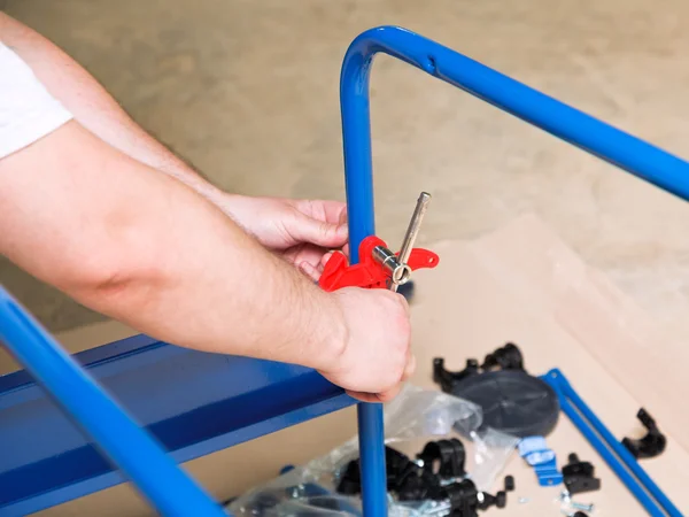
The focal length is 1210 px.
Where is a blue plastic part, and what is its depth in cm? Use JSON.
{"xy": [540, 460], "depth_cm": 140.6}
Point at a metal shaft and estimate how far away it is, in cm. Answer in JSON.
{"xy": [411, 237], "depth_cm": 100.1}
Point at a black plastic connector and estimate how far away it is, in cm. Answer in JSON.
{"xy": [647, 441], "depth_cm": 141.2}
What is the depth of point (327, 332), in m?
0.909
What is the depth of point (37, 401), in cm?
106.6
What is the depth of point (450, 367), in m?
1.553
